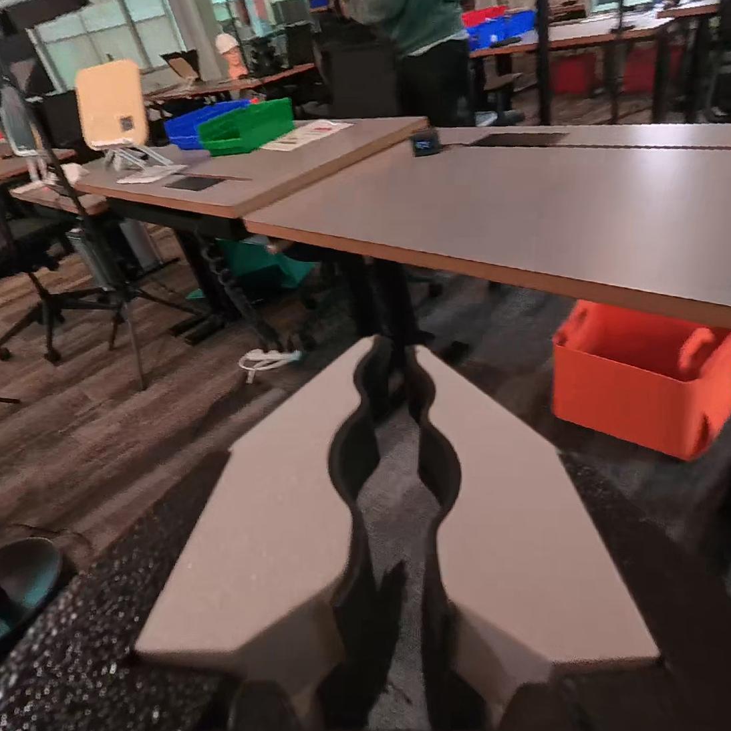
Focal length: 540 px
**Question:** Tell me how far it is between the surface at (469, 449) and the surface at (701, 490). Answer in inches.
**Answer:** 58.7 inches or so.

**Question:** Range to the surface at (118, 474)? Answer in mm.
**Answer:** The camera is 1938 millimeters from the surface at (118, 474).

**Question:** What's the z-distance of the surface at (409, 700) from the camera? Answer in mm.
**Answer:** Somewhere near 1056 millimeters.

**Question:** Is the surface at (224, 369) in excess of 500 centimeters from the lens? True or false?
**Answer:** false

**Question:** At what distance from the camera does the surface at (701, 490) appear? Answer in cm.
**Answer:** It's about 129.3 centimeters away.

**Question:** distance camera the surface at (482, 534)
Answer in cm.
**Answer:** I'd say 7.7 centimeters.

